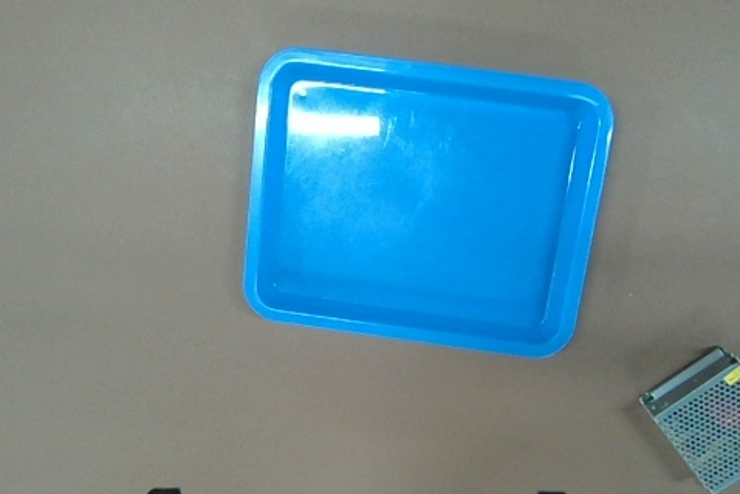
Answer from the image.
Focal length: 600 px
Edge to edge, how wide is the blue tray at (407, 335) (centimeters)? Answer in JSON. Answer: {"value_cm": 33.3}
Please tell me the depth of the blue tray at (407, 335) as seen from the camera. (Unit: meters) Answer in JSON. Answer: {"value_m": 0.606}
